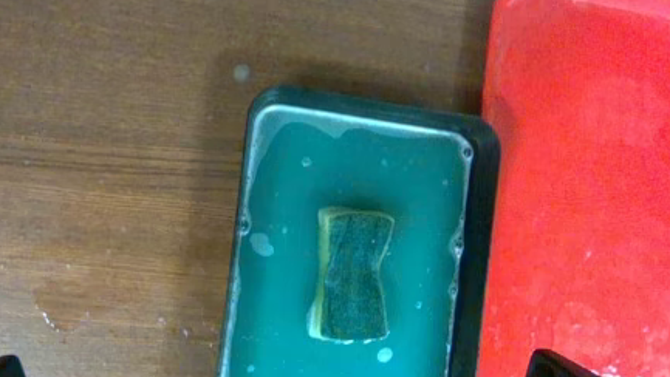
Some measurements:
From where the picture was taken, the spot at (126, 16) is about 366 millimetres away.
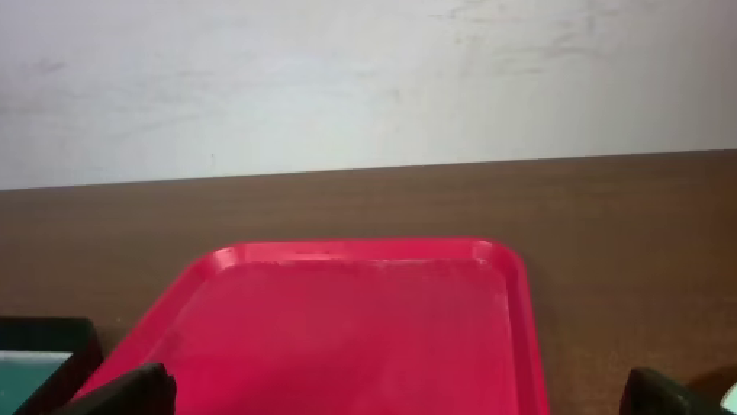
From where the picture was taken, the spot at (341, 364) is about 329 millimetres away.
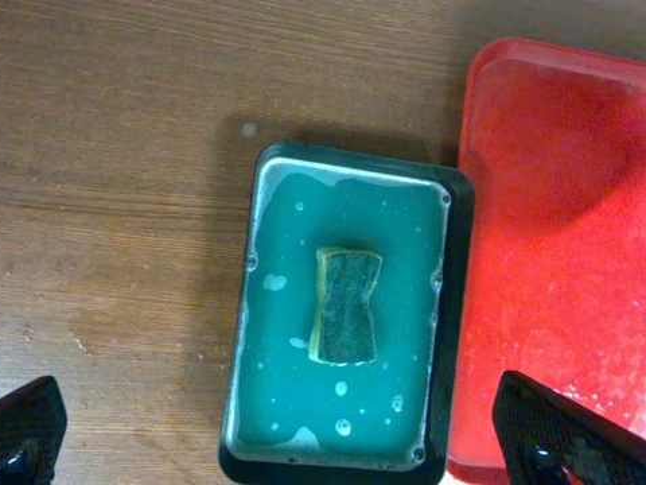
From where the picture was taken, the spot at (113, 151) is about 355 millimetres away.
